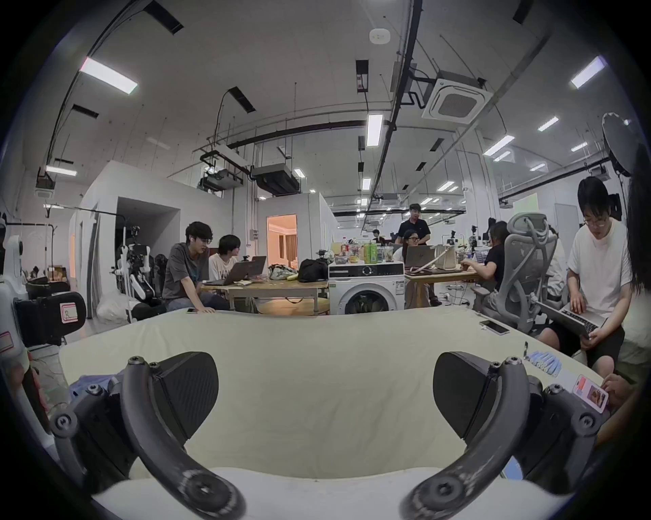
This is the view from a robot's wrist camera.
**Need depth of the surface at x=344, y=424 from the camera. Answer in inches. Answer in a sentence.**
The surface at x=344, y=424 appears at a camera distance of 12.3 in.

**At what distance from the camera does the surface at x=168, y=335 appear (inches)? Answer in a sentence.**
The surface at x=168, y=335 appears at a camera distance of 26.9 in.

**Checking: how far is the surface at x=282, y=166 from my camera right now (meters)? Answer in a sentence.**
Measured from the camera, the surface at x=282, y=166 is 4.947 m away.

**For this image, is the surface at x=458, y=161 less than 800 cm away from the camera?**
yes

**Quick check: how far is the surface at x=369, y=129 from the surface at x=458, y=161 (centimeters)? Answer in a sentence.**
The straight-line distance between the surface at x=369, y=129 and the surface at x=458, y=161 is 448.2 cm.

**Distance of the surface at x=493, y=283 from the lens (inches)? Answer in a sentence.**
In this image, the depth of the surface at x=493, y=283 is roughly 45.3 in.

